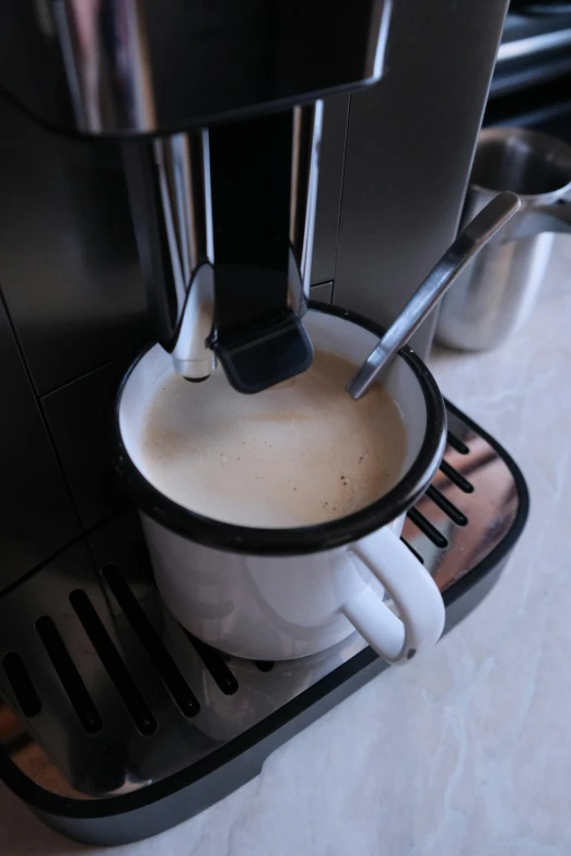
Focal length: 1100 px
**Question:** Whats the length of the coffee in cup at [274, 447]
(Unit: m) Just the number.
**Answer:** 0.079

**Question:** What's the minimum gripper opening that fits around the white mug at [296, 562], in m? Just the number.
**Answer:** 0.073

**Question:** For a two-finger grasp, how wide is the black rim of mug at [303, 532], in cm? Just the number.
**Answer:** 8.1

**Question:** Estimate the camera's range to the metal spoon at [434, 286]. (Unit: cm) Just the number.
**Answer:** 33.3

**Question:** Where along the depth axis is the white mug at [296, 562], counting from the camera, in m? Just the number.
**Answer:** 0.304

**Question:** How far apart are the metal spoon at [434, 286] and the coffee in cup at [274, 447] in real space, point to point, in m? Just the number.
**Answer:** 0.069

